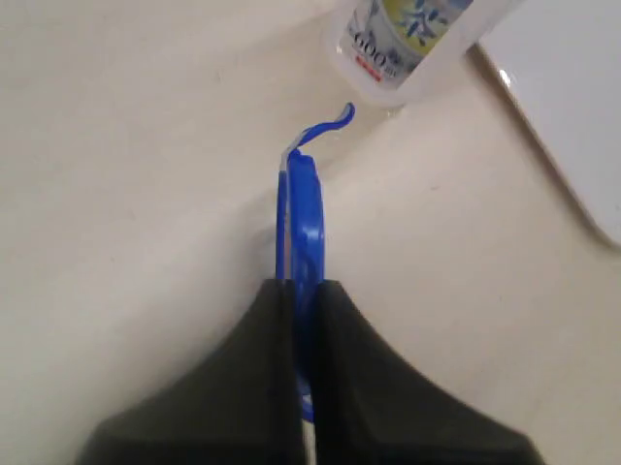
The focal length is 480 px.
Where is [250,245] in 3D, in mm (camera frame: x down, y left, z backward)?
(17, 28, -231)

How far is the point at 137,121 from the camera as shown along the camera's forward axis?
0.231m

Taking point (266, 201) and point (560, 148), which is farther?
point (560, 148)

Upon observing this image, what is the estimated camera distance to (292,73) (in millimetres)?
257

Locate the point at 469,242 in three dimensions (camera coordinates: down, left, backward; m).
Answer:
(0.017, -0.087, -0.261)

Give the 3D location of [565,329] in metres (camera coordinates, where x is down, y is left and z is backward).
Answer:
(0.065, -0.139, -0.262)

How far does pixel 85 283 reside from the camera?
0.211 m

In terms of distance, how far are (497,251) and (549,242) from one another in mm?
35

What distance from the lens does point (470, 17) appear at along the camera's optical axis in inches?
7.18

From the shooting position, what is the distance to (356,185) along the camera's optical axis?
0.827 ft

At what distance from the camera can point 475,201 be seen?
26.7cm

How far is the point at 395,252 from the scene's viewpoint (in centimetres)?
24.9

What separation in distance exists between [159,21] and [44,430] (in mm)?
195

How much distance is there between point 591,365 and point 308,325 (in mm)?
230

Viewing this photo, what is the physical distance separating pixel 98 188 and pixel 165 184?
0.096 feet

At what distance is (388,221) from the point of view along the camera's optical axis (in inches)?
9.91

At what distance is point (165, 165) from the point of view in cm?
23.0

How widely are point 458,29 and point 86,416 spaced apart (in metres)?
0.218

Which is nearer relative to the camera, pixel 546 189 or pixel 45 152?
pixel 45 152

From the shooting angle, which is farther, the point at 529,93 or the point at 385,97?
the point at 529,93

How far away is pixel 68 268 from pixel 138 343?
45mm
